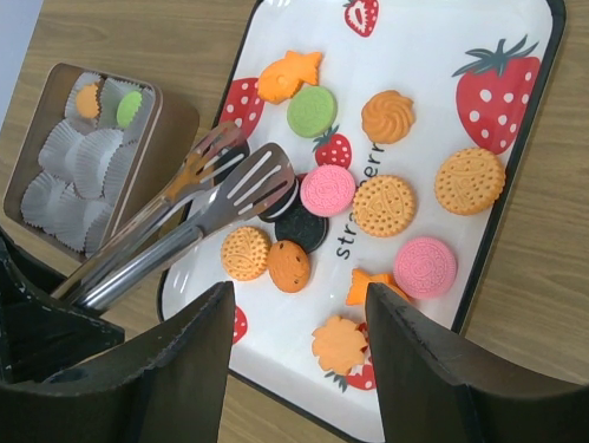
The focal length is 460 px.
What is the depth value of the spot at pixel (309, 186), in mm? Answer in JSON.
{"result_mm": 373}

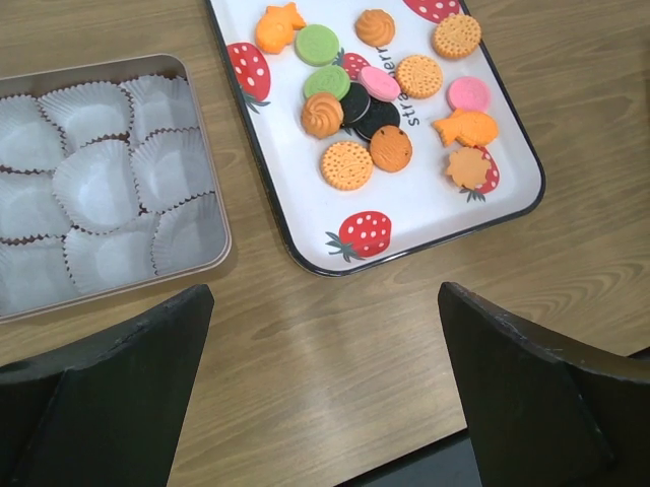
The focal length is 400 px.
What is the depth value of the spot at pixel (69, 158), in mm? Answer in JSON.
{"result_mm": 318}

